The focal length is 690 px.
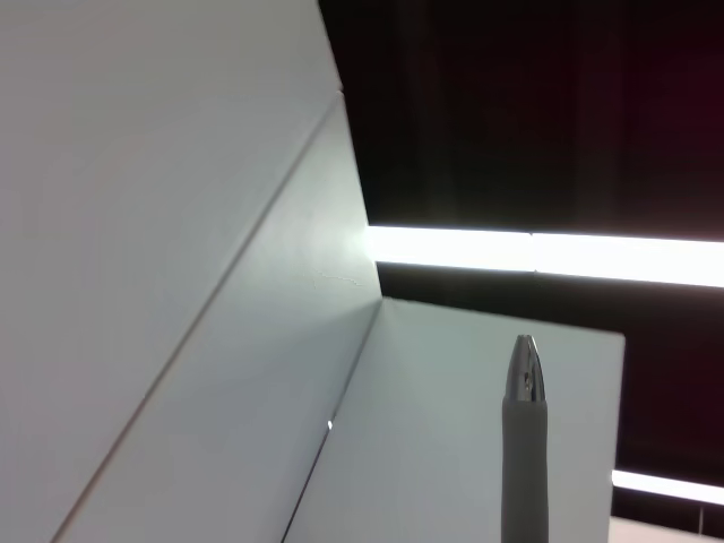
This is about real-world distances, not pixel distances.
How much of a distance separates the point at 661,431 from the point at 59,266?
11.352 ft

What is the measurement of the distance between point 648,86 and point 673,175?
0.321 meters

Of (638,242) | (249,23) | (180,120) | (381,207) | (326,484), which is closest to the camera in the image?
(180,120)

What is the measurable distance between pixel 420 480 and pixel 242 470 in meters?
0.253

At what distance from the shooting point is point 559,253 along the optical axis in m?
1.306

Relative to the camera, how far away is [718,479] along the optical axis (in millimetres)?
3417

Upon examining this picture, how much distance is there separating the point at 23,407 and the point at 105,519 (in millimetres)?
148

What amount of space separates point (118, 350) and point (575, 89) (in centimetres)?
192.1

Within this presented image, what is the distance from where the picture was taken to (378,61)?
2447mm

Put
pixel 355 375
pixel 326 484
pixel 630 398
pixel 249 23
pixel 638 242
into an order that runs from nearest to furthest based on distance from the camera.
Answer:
pixel 249 23 → pixel 326 484 → pixel 355 375 → pixel 638 242 → pixel 630 398

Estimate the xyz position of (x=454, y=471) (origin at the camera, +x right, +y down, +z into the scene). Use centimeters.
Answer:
(13.4, 26.5, 93.1)

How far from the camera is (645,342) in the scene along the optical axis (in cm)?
305.9

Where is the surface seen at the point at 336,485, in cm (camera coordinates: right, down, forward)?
(-2.4, 28.8, 94.2)

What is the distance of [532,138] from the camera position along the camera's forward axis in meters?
2.340

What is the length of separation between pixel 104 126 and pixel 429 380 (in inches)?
25.51

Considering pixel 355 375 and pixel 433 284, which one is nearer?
pixel 355 375

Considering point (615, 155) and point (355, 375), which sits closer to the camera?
point (355, 375)

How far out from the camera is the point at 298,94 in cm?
88.4

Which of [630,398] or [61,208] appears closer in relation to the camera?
[61,208]

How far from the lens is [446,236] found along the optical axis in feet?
4.562

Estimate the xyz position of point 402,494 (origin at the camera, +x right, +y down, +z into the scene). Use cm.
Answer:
(6.3, 29.3, 91.9)

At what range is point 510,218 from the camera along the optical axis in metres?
2.611

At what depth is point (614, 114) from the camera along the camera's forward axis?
2.159m
